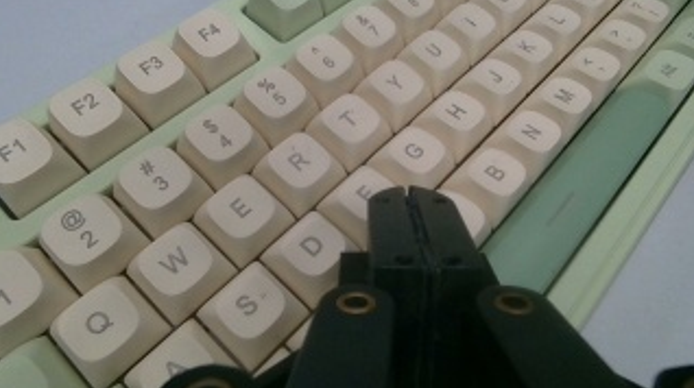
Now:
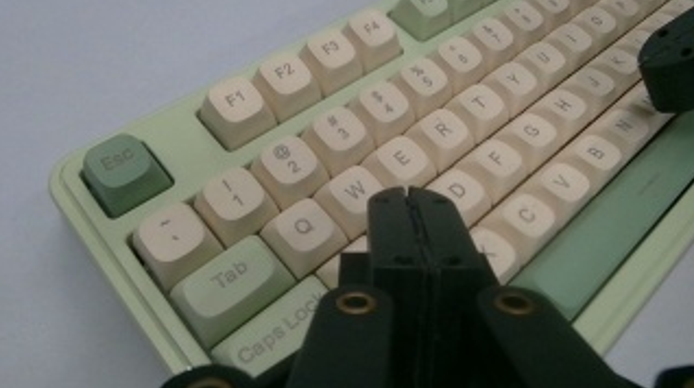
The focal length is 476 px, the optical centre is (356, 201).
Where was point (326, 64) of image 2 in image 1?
[144, 88]
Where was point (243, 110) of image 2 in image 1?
[24, 164]
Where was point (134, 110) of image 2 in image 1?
out of view
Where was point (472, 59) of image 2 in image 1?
[341, 63]
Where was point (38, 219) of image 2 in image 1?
out of view
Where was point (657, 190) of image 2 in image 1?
[570, 216]
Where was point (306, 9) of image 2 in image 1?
[169, 4]
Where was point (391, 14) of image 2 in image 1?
[246, 10]
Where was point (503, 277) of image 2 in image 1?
hidden
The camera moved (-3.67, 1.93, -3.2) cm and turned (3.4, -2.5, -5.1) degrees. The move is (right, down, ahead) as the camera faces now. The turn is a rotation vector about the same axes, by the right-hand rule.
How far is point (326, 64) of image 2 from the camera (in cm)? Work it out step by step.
In image 1: (144, 88)
Lens distortion: small
Corrected for the turn = (144, 88) rotated by (-3.4, 2.5, 5.1) degrees = (180, 102)
Disparity in x = 180 - 326 = -146 px
Pixels from centre = 180 - 356 = -176 px
Depth = (focal length * move right - pixels from centre * move ahead) / disparity = (476 * (-3.67) - (-176) * (-3.2)) / (-146) = (-1746.92 - 563.2) / (-146) = -2310.12 / (-146) = 15.8 cm
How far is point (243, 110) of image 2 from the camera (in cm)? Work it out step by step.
In image 1: (24, 164)
Lens distortion: small
Corrected for the turn = (24, 164) rotated by (-3.4, 2.5, 5.1) degrees = (59, 165)
Disparity in x = 59 - 243 = -184 px
Pixels from centre = 59 - 356 = -297 px
Depth = (focal length * move right - pixels from centre * move ahead) / disparity = (476 * (-3.67) - (-297) * (-3.2)) / (-184) = (-1746.92 - 950.4) / (-184) = -2697.32 / (-184) = 14.7 cm
